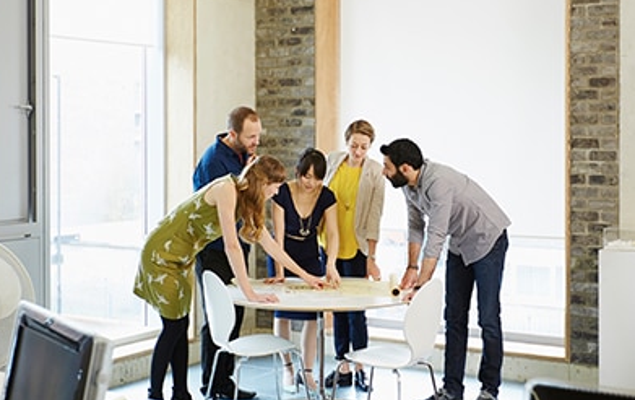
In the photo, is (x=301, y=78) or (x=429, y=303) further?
(x=301, y=78)

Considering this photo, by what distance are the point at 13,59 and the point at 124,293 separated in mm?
1873

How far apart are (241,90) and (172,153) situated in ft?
2.60

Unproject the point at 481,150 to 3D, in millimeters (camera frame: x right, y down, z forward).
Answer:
(1170, -354, 7127)

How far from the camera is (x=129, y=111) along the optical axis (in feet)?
23.6

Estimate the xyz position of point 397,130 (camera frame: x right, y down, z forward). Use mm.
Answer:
(597, -518, 7479)

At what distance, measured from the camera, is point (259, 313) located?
7.93 meters

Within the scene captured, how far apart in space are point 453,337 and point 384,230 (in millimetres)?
1732

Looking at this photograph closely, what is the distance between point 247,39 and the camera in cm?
782

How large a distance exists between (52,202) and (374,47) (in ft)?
8.79

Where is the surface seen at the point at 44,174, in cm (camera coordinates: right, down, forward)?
(-174, -16, 635)

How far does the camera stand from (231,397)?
20.1 ft

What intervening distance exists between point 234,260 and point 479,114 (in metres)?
2.78

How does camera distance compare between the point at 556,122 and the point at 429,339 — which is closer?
the point at 429,339

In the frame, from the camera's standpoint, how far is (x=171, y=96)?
7.40m

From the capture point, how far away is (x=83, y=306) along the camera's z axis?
6777 millimetres

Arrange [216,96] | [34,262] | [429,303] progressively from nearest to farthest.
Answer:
[429,303]
[34,262]
[216,96]

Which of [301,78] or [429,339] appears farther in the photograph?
[301,78]

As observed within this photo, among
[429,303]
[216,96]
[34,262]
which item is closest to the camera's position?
[429,303]

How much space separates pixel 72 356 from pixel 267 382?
4.86 metres

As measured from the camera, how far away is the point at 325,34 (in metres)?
7.64

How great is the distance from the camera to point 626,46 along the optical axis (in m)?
6.36

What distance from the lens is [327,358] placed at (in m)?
7.38
